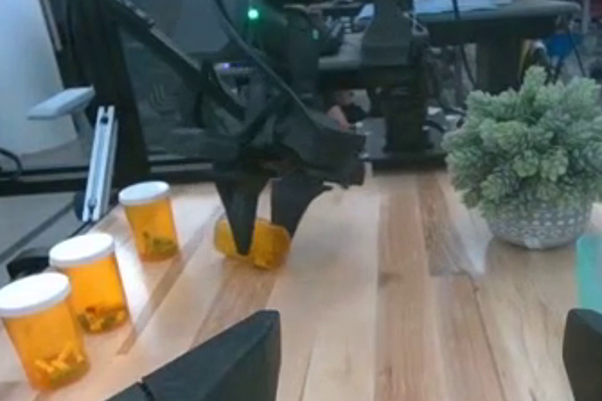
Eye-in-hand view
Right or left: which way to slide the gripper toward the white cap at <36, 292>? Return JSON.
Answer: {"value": "left"}
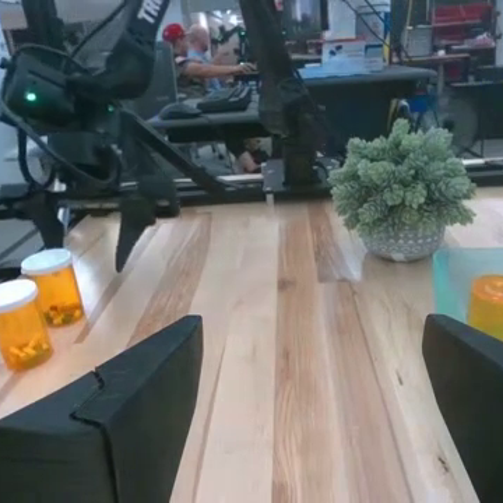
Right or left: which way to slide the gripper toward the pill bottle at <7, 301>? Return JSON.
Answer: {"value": "left"}
